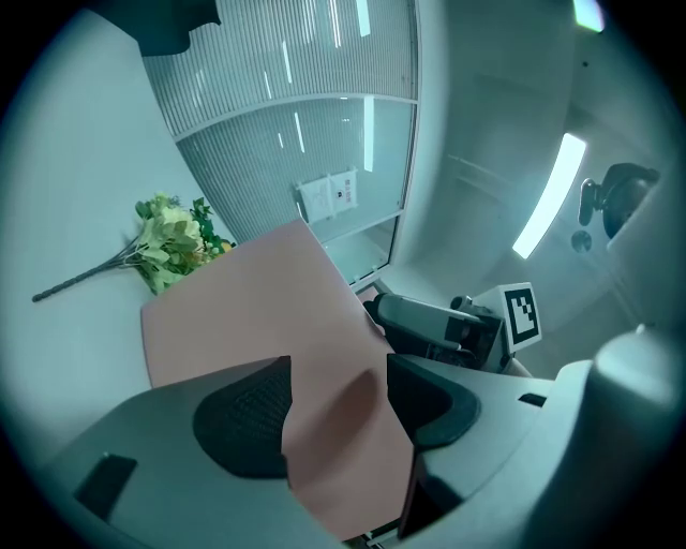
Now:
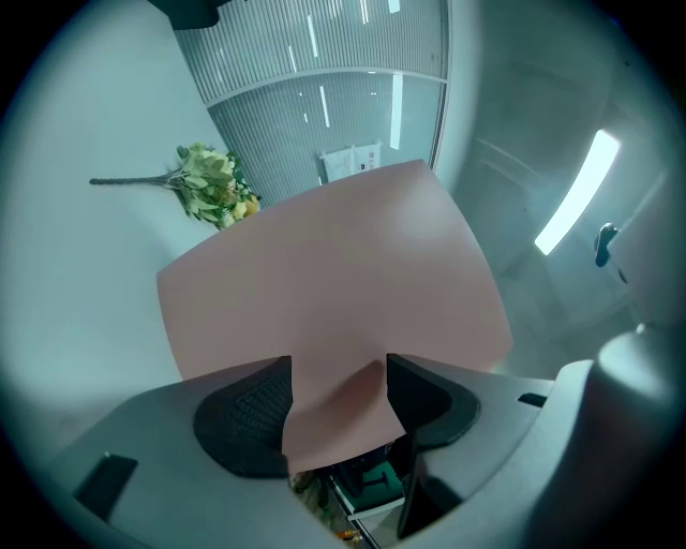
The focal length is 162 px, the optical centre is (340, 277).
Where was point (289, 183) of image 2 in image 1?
[267, 215]
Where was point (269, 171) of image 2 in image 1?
[245, 204]
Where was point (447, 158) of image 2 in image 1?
[420, 177]
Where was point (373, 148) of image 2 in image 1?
[349, 175]
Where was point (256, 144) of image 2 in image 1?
[230, 177]
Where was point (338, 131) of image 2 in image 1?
[313, 160]
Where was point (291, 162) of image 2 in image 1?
[267, 194]
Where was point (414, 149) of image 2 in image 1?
[388, 171]
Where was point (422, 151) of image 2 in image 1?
[396, 173]
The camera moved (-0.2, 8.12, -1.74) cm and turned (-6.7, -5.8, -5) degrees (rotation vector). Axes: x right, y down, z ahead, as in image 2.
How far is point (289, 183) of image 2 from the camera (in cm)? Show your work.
Same point in image 1: (267, 215)
Lens distortion: too large to triangulate
Depth by eye: about 104.5 cm
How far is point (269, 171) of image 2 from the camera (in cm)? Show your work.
Same point in image 1: (245, 204)
Lens distortion: too large to triangulate
Depth by eye: about 91.2 cm
